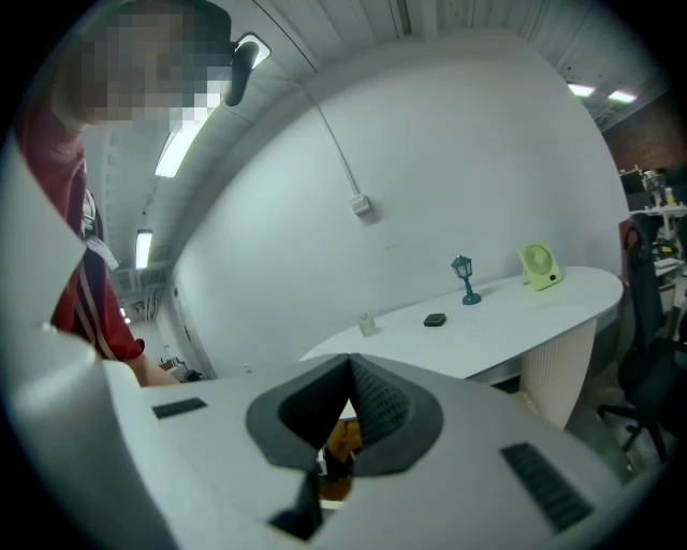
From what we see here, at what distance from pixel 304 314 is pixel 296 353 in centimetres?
38.6

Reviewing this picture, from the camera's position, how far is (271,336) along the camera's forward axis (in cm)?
126.4

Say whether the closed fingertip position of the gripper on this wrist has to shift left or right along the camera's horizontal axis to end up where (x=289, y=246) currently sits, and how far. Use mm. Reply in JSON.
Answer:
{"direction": "left", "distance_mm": 384}

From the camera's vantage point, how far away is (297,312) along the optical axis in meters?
1.105

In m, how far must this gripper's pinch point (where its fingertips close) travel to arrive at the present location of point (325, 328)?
0.995

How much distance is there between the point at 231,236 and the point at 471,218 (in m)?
1.795

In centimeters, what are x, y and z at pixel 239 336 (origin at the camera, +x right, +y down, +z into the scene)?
(-113.7, 67.2, 147.0)

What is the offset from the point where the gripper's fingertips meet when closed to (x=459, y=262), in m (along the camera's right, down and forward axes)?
(0.437, -0.094, 0.439)

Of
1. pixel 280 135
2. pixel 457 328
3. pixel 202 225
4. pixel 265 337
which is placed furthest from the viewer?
pixel 202 225

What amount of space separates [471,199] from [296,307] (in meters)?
1.233

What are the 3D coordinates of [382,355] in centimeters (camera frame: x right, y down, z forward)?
(11.5, 26.5, 48.6)

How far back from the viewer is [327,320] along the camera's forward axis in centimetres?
102.5

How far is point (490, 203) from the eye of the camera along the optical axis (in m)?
0.608

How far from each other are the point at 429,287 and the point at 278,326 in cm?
111.8

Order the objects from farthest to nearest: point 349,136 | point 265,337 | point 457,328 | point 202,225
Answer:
point 202,225
point 265,337
point 349,136
point 457,328

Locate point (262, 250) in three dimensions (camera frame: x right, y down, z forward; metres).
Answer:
(-0.648, -0.173, 1.151)

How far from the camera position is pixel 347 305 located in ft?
3.146

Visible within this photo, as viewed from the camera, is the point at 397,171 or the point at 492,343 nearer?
the point at 492,343

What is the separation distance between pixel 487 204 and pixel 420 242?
0.404m

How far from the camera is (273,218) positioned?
3.517 feet

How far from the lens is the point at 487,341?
319mm

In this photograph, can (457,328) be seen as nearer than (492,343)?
No

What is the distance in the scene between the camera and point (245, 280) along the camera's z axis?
128.3 cm

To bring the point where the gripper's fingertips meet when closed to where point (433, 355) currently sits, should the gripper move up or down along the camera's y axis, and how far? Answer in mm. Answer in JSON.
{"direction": "down", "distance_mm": 167}

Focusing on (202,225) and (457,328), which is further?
(202,225)

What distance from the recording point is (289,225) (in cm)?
102.6

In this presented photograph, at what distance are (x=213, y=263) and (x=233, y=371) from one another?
1.448 metres
